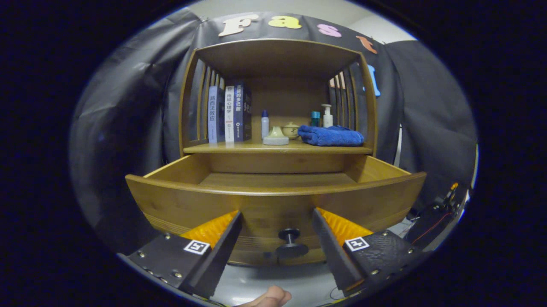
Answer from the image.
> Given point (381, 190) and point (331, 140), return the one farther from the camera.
point (331, 140)
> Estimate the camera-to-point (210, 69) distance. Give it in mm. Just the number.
387
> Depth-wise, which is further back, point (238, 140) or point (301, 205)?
point (238, 140)
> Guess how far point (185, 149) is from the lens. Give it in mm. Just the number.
325
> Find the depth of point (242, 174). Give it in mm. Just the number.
466
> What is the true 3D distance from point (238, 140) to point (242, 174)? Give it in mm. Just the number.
148
